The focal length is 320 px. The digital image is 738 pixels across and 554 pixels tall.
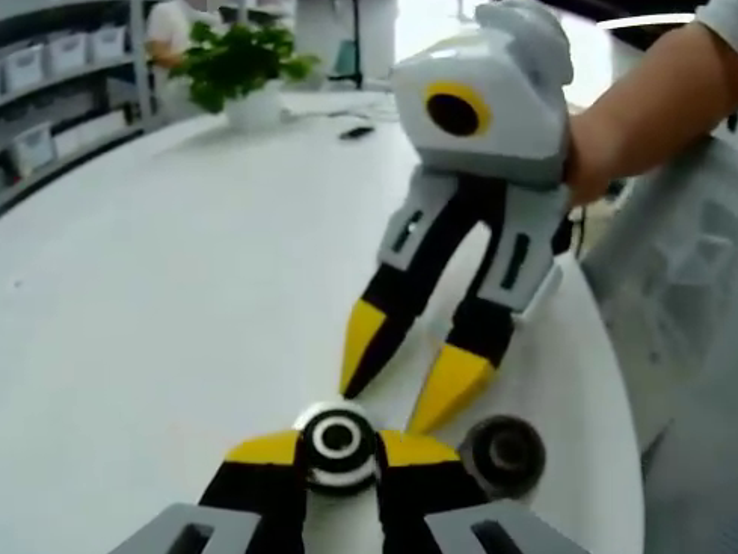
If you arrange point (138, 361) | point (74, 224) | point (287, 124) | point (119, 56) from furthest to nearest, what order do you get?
point (119, 56) → point (287, 124) → point (74, 224) → point (138, 361)

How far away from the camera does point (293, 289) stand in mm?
221

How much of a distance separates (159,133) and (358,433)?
121.8cm

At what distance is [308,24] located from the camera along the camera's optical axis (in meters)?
3.719

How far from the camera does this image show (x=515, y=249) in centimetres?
12.4

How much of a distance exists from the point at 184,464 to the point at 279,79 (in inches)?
31.37

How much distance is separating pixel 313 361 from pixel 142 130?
2.631 metres

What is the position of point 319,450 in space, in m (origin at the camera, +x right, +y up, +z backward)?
(-0.018, -0.068, -0.112)

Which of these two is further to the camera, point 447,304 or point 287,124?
point 287,124

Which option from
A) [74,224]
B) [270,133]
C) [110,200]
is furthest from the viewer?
[270,133]

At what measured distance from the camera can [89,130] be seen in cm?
144.3

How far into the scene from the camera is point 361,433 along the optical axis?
120 mm

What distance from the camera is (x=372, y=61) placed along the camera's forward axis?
417.9 centimetres

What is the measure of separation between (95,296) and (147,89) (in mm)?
2291

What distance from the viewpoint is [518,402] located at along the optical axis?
0.153 metres

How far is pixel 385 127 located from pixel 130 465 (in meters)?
0.773

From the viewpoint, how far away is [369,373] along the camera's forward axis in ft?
0.496

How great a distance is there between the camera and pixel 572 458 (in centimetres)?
12.3

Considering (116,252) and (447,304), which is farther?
(116,252)

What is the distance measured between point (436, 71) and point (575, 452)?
0.188 m

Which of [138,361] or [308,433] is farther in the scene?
[138,361]

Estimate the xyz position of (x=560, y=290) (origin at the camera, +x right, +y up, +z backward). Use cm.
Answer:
(16.0, -1.1, -23.3)

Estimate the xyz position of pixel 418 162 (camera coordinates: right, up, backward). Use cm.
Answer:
(8.0, 17.8, -47.6)
